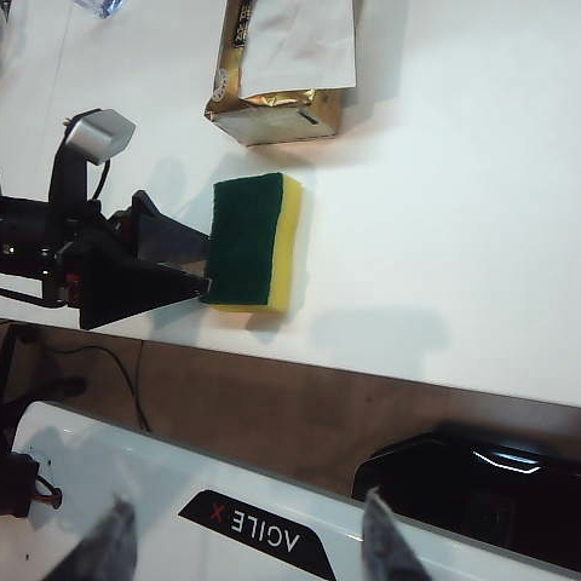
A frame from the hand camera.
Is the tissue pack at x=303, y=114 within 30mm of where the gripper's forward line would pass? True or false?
True.
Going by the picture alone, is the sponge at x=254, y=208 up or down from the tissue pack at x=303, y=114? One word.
Down.
